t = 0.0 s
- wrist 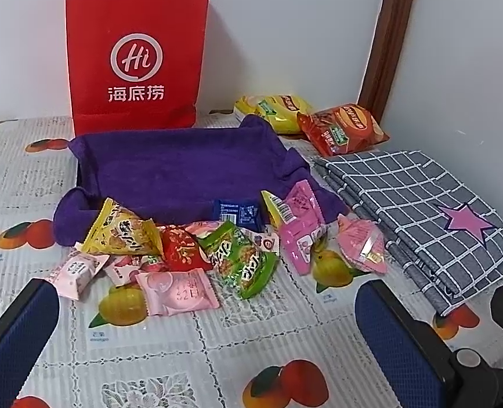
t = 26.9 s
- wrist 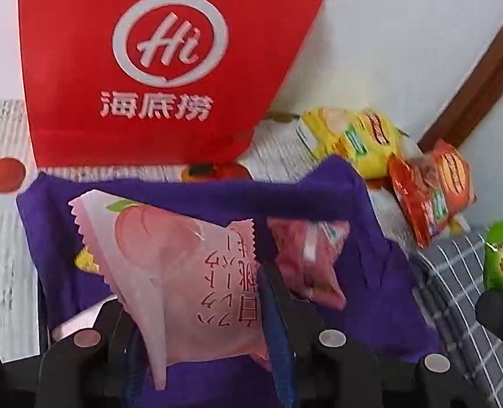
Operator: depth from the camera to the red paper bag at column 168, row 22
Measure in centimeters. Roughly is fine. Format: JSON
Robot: {"value_cm": 22}
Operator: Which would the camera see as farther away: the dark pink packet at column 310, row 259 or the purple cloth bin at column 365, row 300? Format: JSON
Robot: {"value": "purple cloth bin"}
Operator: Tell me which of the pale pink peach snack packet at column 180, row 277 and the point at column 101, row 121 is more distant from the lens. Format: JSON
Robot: {"value": "point at column 101, row 121"}
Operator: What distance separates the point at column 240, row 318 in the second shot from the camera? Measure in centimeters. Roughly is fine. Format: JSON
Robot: {"value_cm": 11}
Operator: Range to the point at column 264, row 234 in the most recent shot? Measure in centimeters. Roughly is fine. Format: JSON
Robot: {"value_cm": 35}
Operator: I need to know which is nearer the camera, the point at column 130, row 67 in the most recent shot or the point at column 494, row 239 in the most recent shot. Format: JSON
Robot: {"value": "point at column 494, row 239 in the most recent shot"}
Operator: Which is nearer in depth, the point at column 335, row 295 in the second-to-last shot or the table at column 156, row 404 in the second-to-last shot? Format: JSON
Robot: {"value": "table at column 156, row 404 in the second-to-last shot"}
